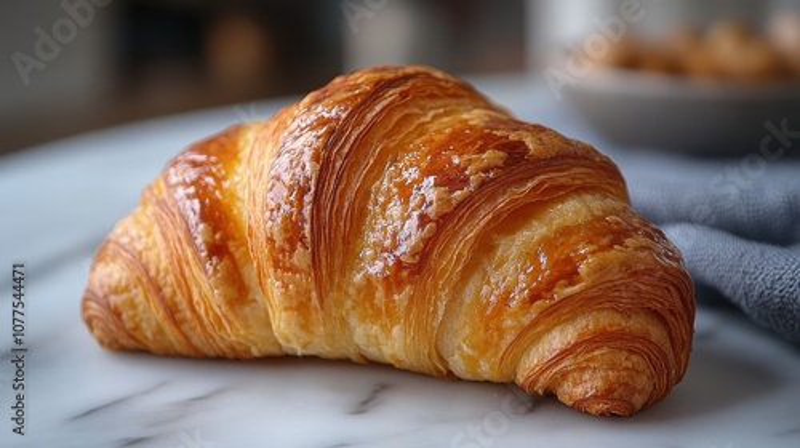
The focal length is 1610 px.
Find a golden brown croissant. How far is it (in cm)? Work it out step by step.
Location: (404, 250)
Edges: (120, 221), (687, 279)
Size in pixels = sqrt((687 - 120)^2 + (279 - 221)^2) = 570 px
Actual size: about 13.0 cm
Distance = focal length * actual size / size in pixels = 1610 * 13.0 / 570 = 36.7 cm
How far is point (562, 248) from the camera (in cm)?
35.8
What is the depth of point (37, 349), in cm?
40.0
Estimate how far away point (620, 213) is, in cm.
36.9
